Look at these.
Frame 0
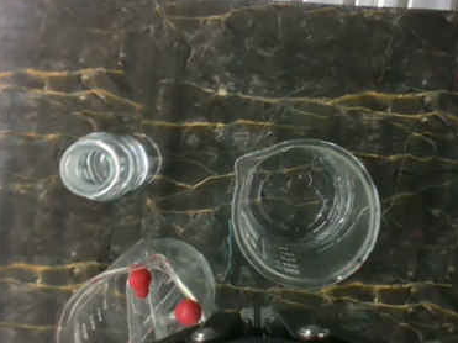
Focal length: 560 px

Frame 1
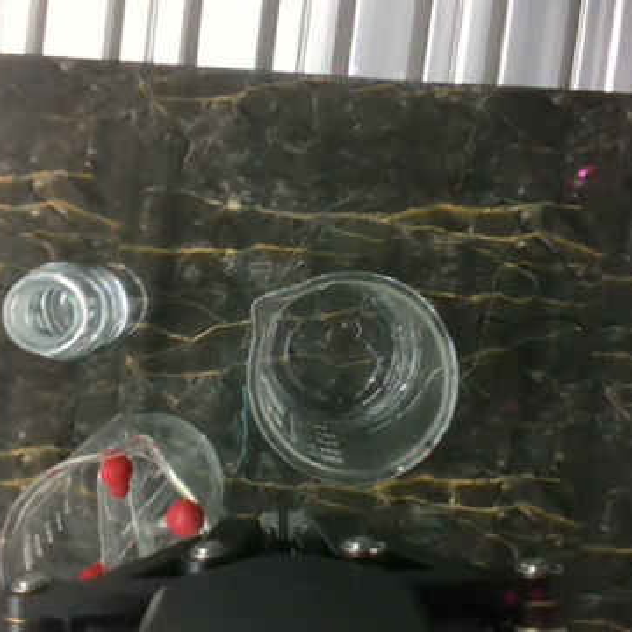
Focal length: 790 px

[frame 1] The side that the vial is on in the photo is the left.
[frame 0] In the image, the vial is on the left.
